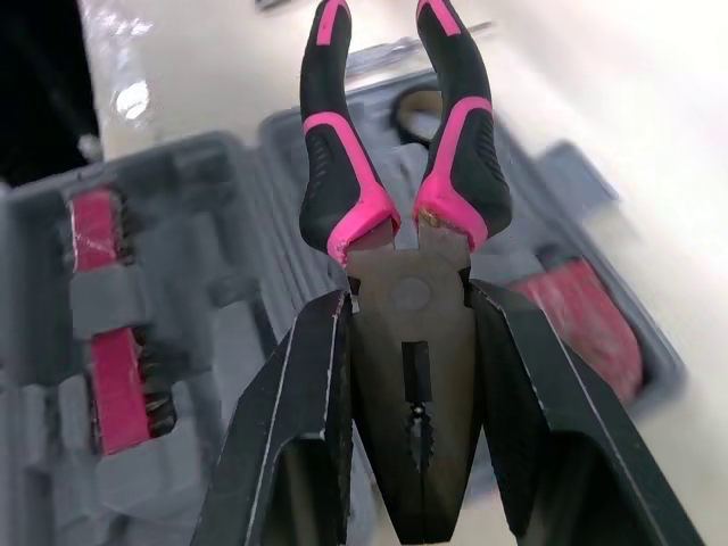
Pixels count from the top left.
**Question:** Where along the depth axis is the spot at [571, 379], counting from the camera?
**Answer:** ~0.060 meters

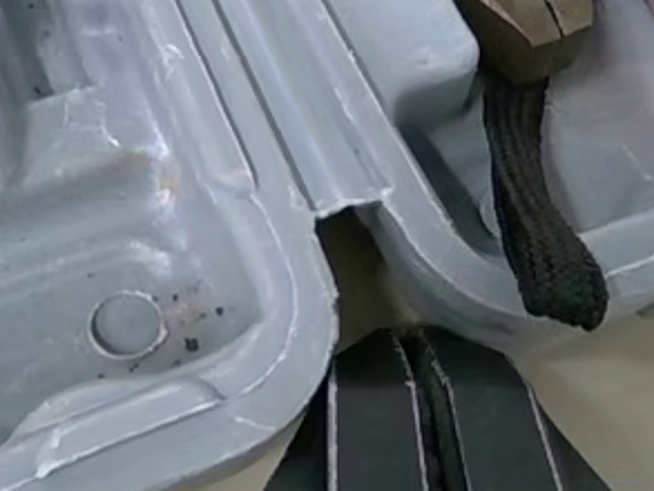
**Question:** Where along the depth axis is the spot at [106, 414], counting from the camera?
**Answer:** ~0.074 meters

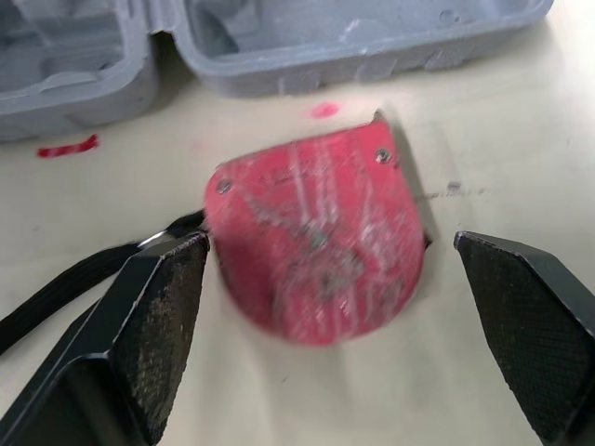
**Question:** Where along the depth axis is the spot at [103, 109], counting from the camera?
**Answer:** ~0.105 meters

